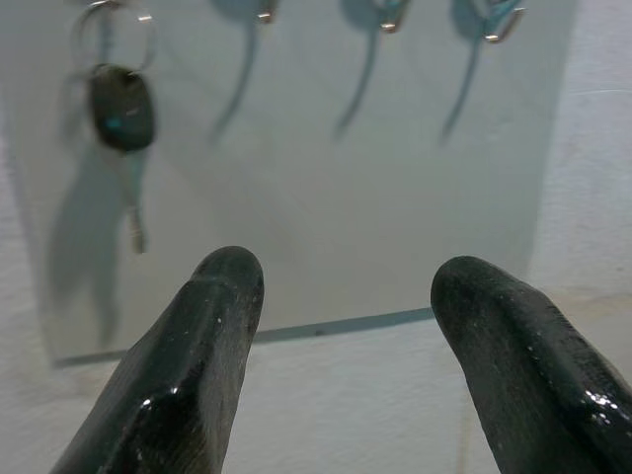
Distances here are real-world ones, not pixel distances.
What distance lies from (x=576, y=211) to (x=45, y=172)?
0.317m

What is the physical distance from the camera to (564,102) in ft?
0.813

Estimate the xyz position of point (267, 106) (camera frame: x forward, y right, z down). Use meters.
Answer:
(0.197, -0.026, -0.064)

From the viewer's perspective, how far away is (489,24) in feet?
0.705

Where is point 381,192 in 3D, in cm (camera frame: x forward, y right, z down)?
(22.7, 3.5, -2.5)

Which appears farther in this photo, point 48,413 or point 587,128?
point 587,128

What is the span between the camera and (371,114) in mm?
212

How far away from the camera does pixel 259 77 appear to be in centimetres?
19.2

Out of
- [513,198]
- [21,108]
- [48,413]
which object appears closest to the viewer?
[21,108]

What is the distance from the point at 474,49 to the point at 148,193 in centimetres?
18.6

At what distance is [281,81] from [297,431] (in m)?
0.219

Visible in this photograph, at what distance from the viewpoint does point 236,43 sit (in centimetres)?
18.4

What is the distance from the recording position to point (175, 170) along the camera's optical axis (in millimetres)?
192

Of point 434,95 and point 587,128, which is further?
point 587,128

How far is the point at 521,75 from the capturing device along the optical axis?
0.232m

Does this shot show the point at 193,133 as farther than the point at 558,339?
Yes

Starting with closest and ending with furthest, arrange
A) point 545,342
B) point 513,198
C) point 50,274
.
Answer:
point 545,342, point 50,274, point 513,198

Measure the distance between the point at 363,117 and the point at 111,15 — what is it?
0.123m

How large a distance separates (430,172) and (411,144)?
0.021 meters

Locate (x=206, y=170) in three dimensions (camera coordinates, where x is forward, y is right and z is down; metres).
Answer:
(0.197, -0.055, -0.032)

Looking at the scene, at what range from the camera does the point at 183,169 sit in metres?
0.193

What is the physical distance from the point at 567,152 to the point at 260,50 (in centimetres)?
20.6

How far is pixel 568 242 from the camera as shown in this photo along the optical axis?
0.939ft
